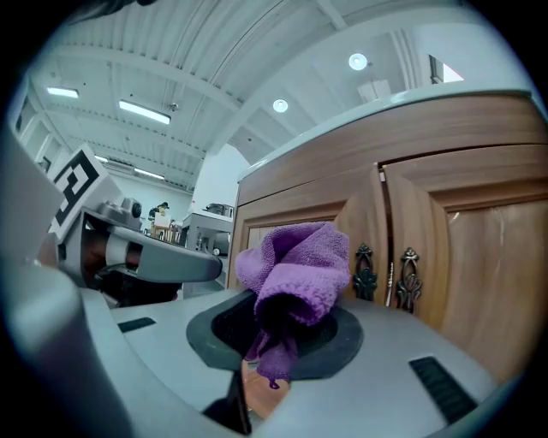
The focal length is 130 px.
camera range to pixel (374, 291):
8 cm.
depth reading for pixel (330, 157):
14 cm.
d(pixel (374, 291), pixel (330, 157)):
15 cm.
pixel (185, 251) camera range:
10 cm.
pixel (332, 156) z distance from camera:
14 cm.
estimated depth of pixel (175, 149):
257 cm.
